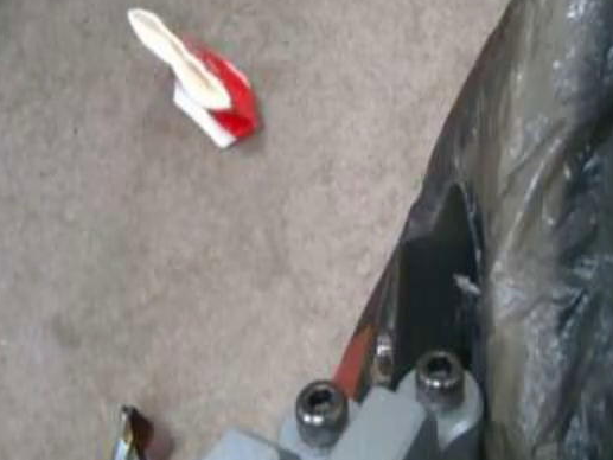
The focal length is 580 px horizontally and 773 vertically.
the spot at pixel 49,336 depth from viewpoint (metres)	0.61
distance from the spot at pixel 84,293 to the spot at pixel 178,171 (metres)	0.13
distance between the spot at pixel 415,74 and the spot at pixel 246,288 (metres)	0.27
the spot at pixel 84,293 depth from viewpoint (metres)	0.63
